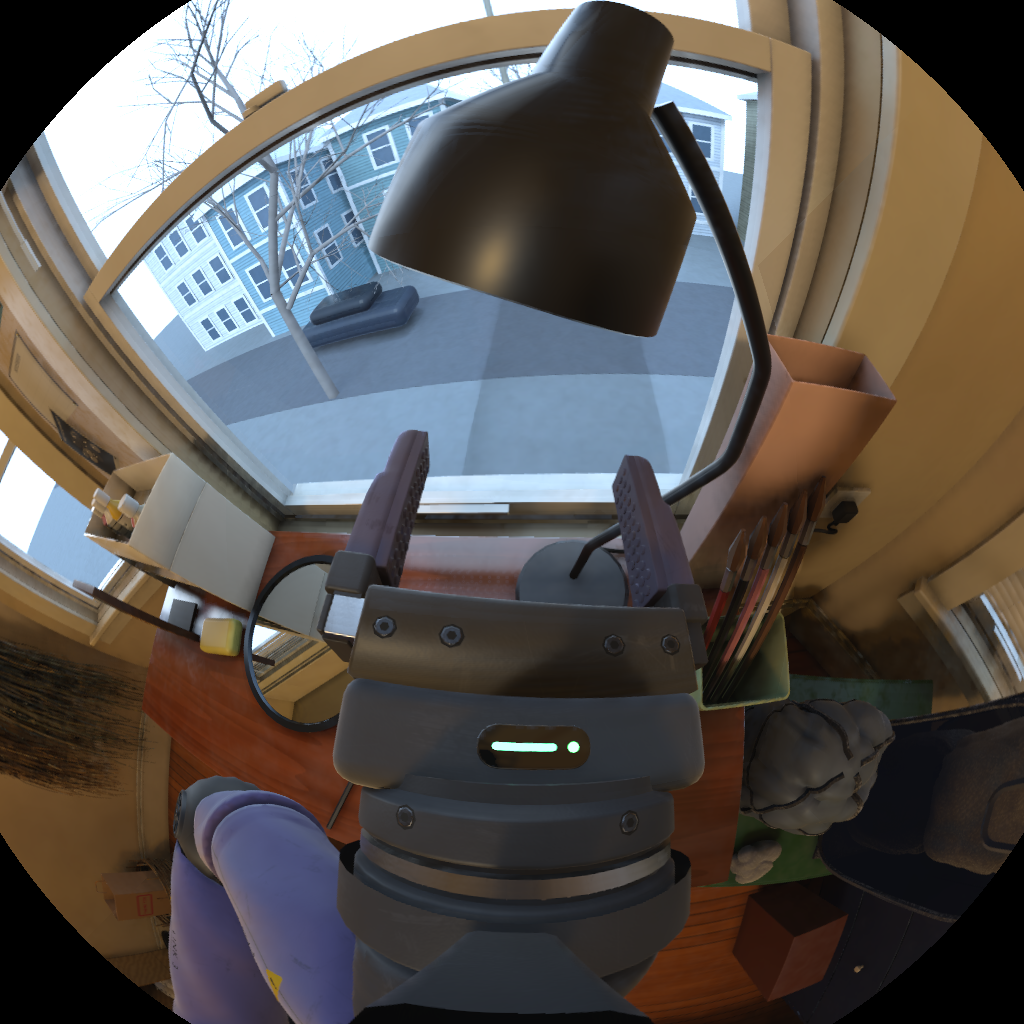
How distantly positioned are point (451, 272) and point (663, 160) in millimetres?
68

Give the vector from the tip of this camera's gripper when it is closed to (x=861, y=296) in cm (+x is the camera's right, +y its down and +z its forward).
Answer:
(27.8, -15.5, 2.9)

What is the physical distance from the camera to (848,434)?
6.77 inches

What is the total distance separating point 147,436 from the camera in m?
0.41

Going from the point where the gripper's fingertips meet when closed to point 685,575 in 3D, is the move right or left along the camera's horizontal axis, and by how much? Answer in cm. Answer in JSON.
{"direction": "right", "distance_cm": 4.3}

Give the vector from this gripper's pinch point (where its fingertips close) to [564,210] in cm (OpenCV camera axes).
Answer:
(0.7, -4.9, -6.7)

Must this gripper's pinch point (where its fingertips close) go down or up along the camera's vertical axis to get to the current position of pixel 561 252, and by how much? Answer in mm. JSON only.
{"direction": "up", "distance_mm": 41}

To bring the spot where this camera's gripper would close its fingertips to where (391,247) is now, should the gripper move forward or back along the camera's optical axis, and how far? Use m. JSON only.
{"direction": "back", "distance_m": 0.052}

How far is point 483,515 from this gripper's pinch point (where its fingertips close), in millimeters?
567

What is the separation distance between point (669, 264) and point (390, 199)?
8.3cm

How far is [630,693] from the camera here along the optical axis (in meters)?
0.06

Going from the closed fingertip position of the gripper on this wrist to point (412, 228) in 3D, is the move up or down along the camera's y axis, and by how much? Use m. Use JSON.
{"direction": "up", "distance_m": 0.054}

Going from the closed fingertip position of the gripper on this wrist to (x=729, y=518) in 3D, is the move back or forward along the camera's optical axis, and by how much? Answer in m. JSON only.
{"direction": "forward", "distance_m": 0.156}

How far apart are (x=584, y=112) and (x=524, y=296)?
0.06 m

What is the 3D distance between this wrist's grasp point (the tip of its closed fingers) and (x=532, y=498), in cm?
50.9

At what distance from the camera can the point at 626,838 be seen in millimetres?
35

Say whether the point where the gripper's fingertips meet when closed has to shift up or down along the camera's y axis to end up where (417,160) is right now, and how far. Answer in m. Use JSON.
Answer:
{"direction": "up", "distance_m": 0.074}

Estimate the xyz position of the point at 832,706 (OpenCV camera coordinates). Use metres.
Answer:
(0.501, 0.304, 0.353)

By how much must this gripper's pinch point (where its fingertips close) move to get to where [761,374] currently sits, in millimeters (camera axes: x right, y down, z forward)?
(136, -58, 33)

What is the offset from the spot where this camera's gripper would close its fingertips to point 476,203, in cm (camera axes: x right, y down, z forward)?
(-1.3, -5.2, -6.6)
